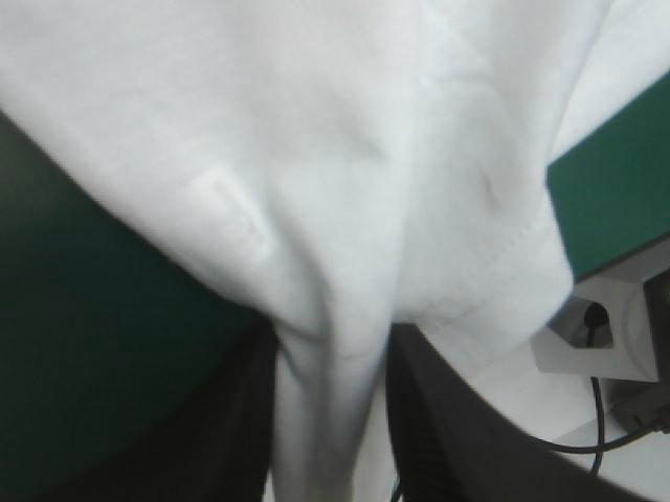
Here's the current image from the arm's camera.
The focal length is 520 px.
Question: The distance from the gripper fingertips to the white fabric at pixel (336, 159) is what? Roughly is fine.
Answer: Roughly 5 centimetres

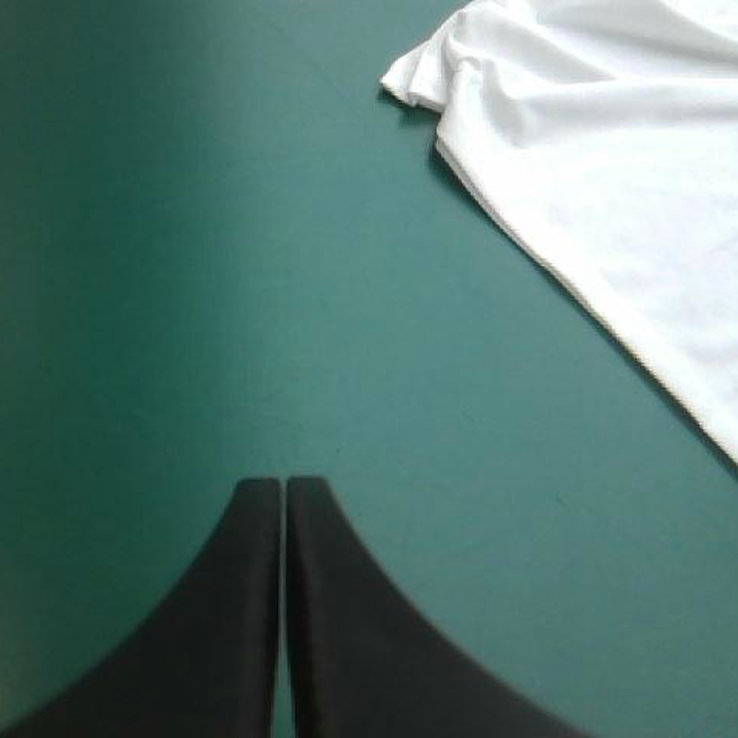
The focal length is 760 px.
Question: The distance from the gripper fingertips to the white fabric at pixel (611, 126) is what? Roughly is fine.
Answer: Roughly 45 centimetres

